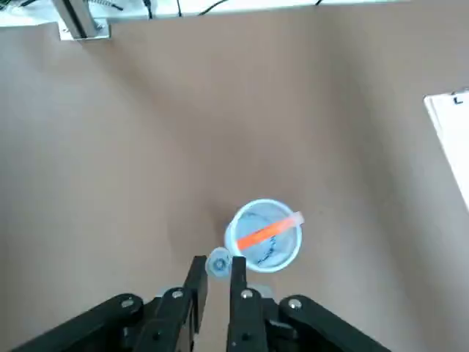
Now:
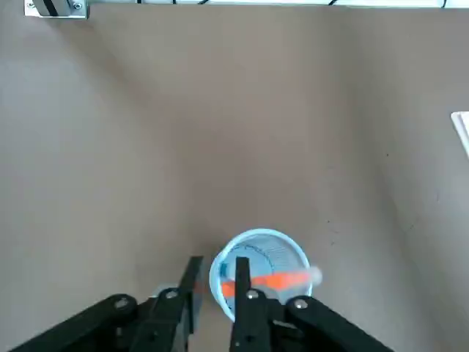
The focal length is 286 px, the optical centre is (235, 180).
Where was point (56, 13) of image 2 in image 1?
[85, 35]
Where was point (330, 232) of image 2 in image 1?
[319, 204]
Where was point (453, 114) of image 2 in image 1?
[425, 98]
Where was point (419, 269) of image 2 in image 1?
[392, 231]
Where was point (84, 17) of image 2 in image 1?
[107, 36]
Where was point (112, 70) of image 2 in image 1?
[135, 81]
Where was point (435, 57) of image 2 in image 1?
[412, 48]
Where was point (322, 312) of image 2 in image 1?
on the gripper
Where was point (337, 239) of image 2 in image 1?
[324, 210]
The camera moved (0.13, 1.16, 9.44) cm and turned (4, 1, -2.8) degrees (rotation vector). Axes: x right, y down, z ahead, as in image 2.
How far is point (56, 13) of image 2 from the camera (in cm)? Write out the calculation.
Same point in image 1: (85, 35)
Lens distortion: small
Corrected for the turn = (85, 35) rotated by (-4, -1, 2.8) degrees = (90, 51)
Parallax in y = 51 - 13 = 38 px
Pixels from centre = 51 - 180 = -129 px
Depth = (focal length · move down - pixels from centre · move ahead) / parallax = (286 · 1.16 - (-129) · 9.44) / 38 = (331.76 - (-1217.76)) / 38 = 1549.52 / 38 = 40.8 cm
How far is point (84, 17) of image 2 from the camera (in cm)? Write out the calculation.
Same point in image 1: (107, 36)
Lens distortion: small
Corrected for the turn = (107, 36) rotated by (-4, -1, 2.8) degrees = (112, 53)
Parallax in y = 53 - 17 = 36 px
Pixels from centre = 53 - 180 = -127 px
Depth = (focal length · move down - pixels from centre · move ahead) / parallax = (286 · 1.16 - (-127) · 9.44) / 36 = (331.76 - (-1198.88)) / 36 = 1530.64 / 36 = 42.5 cm
